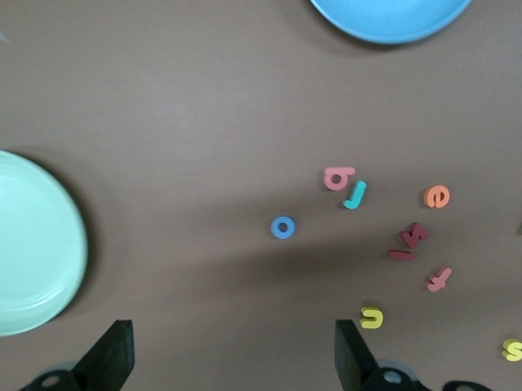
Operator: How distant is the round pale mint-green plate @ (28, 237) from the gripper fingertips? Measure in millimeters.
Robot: About 311 millimeters from the round pale mint-green plate @ (28, 237).
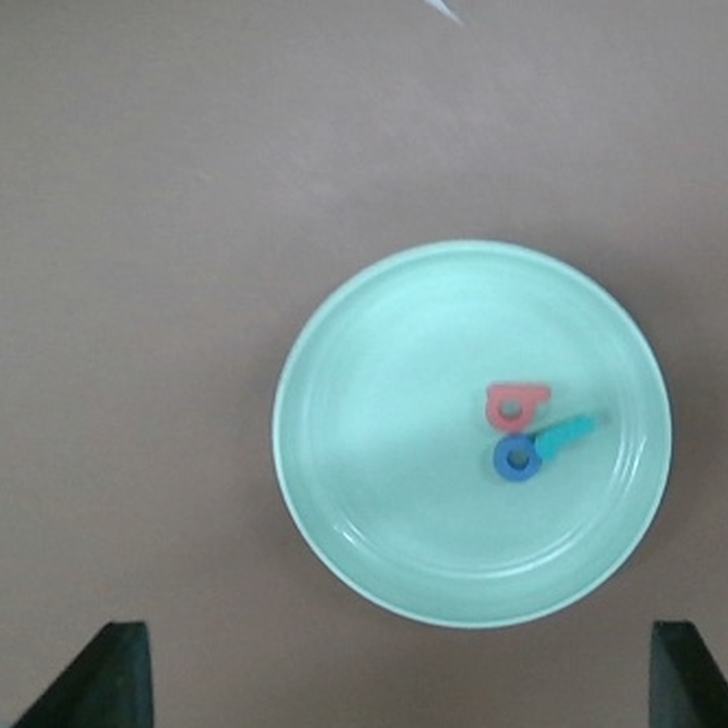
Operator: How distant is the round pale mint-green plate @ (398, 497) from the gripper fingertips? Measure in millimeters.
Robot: About 285 millimeters from the round pale mint-green plate @ (398, 497).
